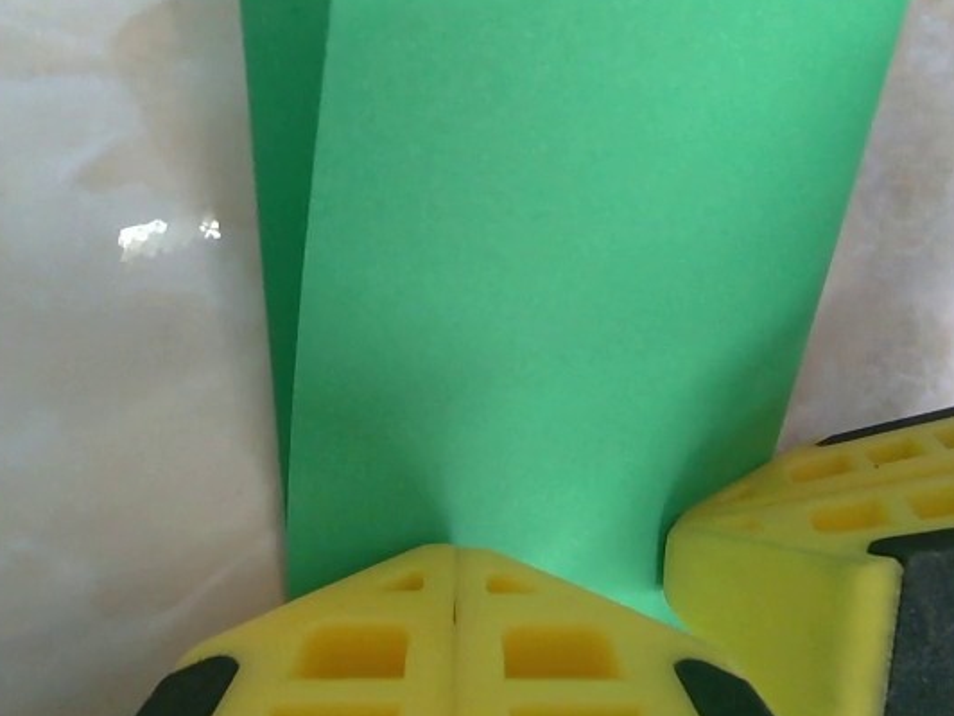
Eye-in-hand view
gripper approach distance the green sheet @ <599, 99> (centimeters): 1.0
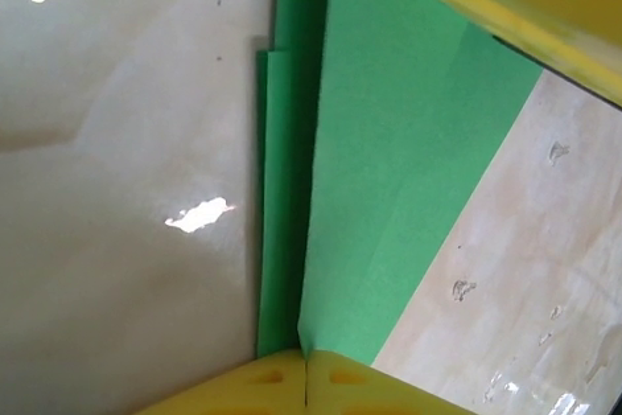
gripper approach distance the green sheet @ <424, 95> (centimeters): 2.6
